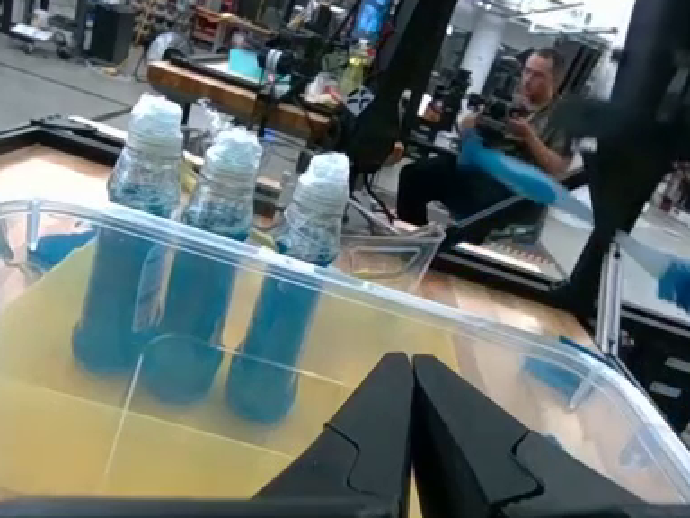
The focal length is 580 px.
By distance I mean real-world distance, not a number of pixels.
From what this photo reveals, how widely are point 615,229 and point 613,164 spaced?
0.061 m

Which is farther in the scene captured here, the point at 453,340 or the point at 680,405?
the point at 680,405

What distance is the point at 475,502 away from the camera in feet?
0.212

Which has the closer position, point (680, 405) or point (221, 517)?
point (221, 517)

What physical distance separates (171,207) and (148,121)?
0.052 metres

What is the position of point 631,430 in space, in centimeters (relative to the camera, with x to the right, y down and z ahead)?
(10.5, 6.3, 20.5)

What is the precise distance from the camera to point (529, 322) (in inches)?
32.25

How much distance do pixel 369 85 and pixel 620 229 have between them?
1.151 feet

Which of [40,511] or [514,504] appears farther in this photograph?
[514,504]

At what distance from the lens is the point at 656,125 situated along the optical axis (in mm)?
426

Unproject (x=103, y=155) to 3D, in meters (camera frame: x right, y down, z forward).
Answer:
(-0.341, -0.145, 0.840)

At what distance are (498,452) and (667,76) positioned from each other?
43.8 cm

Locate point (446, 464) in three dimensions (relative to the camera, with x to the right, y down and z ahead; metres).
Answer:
(0.014, 0.028, 0.076)

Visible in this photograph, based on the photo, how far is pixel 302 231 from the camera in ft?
1.178

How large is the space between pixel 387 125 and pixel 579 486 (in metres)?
0.689

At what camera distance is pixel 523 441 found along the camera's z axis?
0.070 m

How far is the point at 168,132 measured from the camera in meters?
0.342

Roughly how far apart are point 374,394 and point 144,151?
29.7 cm

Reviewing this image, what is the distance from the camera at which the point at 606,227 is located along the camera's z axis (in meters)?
0.481

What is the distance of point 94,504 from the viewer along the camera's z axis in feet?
0.113

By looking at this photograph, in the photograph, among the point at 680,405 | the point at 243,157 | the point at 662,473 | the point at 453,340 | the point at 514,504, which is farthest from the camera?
the point at 680,405

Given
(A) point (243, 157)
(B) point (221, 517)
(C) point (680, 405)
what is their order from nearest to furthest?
(B) point (221, 517)
(A) point (243, 157)
(C) point (680, 405)

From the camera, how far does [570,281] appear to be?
0.891 meters
